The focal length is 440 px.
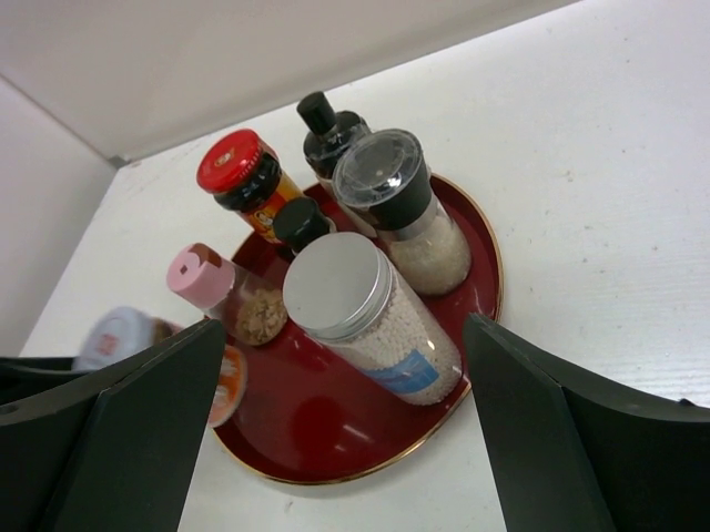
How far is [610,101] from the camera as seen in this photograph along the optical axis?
38.4 centimetres

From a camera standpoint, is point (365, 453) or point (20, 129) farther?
point (20, 129)

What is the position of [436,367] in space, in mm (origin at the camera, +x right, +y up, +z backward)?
(51, -63, -282)

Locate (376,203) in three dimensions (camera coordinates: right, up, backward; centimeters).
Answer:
(1.2, 4.0, -26.6)

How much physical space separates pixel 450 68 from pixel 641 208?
0.289 metres

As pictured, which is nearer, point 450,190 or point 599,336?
point 599,336

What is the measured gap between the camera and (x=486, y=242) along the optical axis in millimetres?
354

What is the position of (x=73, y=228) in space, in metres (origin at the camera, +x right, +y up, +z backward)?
(-0.537, 0.078, -0.819)

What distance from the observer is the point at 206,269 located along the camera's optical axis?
1.159ft

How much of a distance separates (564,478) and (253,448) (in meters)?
0.336

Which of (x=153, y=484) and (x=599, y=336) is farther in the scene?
(x=599, y=336)

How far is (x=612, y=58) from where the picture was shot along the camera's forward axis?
1.337 ft

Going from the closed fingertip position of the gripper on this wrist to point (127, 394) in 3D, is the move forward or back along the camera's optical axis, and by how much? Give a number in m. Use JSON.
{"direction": "back", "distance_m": 0.062}

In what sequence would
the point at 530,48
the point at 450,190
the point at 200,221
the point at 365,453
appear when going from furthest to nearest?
the point at 200,221 > the point at 530,48 > the point at 450,190 > the point at 365,453

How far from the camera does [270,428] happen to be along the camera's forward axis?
14.68 inches

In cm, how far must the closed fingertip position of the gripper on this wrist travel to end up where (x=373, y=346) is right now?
8.4

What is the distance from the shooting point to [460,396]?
29.1 centimetres

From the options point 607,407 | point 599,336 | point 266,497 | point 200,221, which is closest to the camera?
point 607,407

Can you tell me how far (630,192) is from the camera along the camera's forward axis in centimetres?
33.4

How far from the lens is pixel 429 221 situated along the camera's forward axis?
30.3 cm

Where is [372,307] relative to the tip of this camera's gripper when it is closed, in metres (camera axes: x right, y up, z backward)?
(0.012, 0.001, -0.061)

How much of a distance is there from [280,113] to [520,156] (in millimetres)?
382

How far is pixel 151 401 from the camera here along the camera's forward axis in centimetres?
9.7

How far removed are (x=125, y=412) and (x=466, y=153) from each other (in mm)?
405

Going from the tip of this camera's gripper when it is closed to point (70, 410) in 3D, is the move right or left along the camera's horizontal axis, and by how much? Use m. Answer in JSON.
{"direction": "left", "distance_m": 0.043}

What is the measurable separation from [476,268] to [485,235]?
28 mm

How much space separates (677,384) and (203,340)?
27.7 cm
